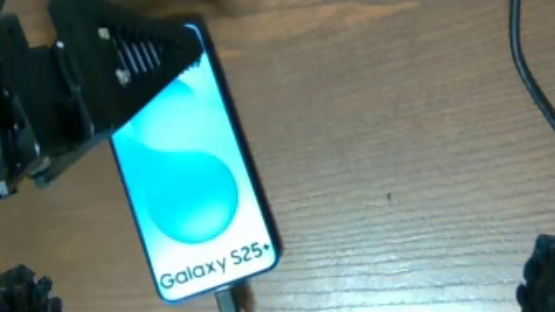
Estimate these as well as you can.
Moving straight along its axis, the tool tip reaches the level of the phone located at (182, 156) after 21.7 cm.
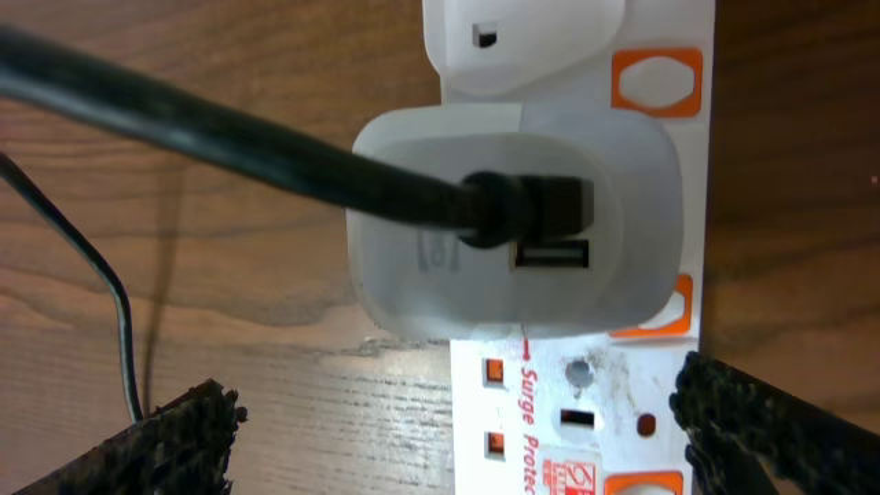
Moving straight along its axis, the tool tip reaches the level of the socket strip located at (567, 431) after 1.8 cm.
